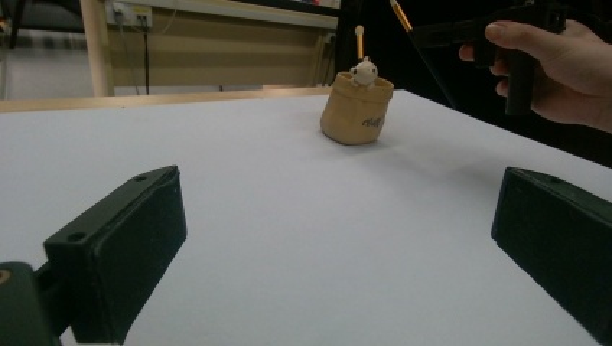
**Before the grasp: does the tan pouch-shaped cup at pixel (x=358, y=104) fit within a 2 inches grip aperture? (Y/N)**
N.

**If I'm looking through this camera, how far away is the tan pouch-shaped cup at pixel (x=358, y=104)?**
About 15 inches.

